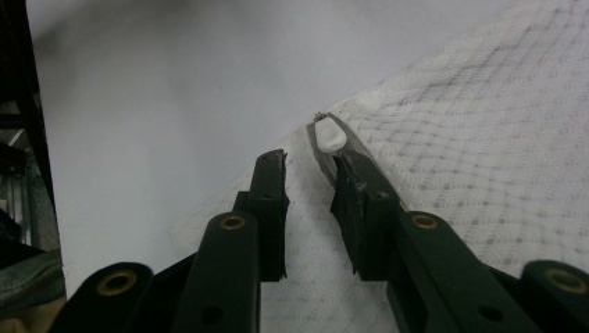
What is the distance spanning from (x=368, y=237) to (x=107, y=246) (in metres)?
0.131

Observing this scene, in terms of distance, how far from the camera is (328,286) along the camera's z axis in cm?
11.1

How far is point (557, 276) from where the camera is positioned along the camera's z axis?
2.09 inches

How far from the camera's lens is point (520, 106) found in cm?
11.6

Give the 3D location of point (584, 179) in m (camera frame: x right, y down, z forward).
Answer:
(0.098, 0.005, 0.101)

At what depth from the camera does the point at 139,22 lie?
0.648 feet

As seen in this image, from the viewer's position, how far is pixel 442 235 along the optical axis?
0.206 feet

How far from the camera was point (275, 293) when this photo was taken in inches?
4.55

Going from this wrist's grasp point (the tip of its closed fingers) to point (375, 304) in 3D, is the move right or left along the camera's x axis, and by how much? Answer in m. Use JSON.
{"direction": "right", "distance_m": 0.020}

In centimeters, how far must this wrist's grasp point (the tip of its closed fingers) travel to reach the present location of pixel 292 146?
2.2

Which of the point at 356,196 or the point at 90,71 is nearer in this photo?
the point at 356,196

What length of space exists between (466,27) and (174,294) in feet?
0.505

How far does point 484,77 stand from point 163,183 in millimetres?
151

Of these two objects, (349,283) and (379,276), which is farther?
(349,283)

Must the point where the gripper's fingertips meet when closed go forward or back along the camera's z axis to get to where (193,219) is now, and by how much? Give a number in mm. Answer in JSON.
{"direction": "forward", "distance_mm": 24}

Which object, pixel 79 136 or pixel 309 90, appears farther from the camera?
pixel 79 136

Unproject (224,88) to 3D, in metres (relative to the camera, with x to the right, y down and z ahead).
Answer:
(-0.037, -0.041, 0.159)

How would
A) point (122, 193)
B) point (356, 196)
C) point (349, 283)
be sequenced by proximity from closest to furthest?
point (356, 196) < point (349, 283) < point (122, 193)

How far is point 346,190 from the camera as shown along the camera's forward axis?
3.32 inches

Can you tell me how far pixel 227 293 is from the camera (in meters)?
0.049

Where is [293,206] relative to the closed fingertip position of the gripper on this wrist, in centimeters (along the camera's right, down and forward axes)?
(-0.9, 0.9, 0.7)

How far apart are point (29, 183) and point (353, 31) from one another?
1.369 m

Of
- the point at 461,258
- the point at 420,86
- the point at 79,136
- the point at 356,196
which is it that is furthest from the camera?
the point at 79,136

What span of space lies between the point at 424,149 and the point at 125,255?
0.140 meters

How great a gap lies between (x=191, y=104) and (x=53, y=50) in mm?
135

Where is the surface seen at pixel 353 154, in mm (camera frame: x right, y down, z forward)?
(18, -4, 93)

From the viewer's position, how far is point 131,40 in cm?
19.3
